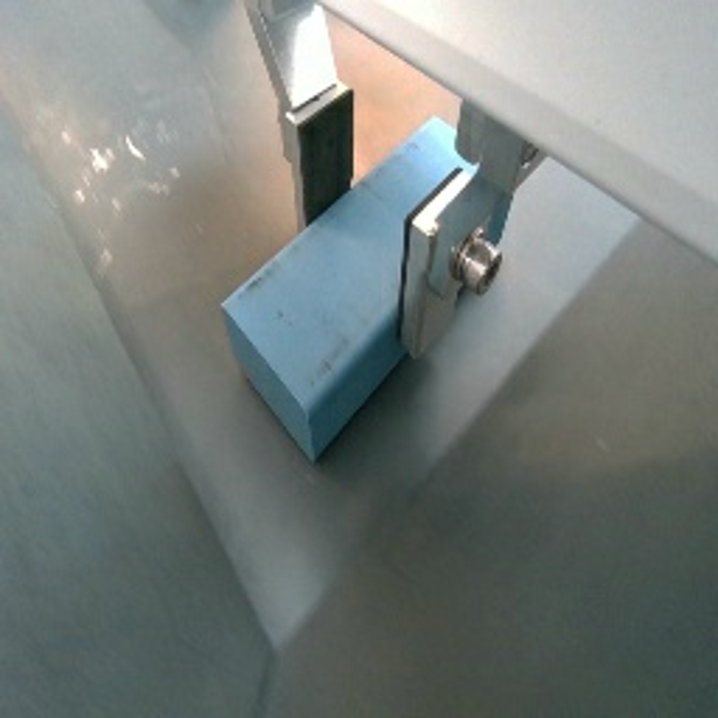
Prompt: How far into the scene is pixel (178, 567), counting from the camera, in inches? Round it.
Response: About 4 inches.

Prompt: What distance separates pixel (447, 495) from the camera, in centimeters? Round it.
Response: About 11 centimeters.

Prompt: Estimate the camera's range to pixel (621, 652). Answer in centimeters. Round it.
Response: About 6 centimeters.

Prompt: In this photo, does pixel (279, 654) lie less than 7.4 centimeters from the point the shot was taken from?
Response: Nope.

